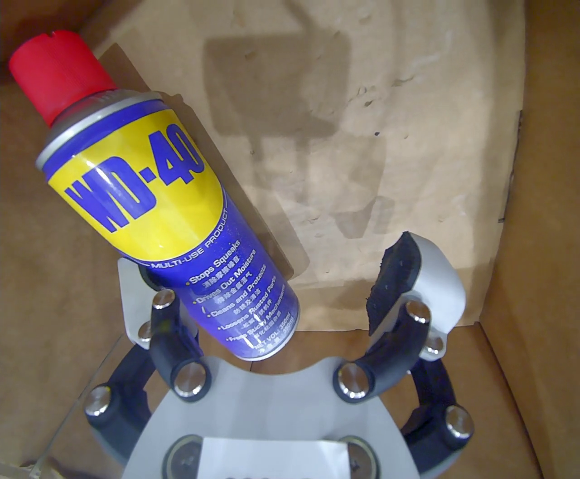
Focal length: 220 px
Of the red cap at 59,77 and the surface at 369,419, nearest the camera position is the surface at 369,419.
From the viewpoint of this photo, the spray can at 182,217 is 91 mm away.
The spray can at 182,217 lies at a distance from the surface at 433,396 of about 112 mm.
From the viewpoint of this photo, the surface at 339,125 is 105 mm away.
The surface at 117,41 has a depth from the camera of 97 mm.
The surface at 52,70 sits 73 mm from the camera.
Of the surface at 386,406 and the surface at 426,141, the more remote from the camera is the surface at 386,406.
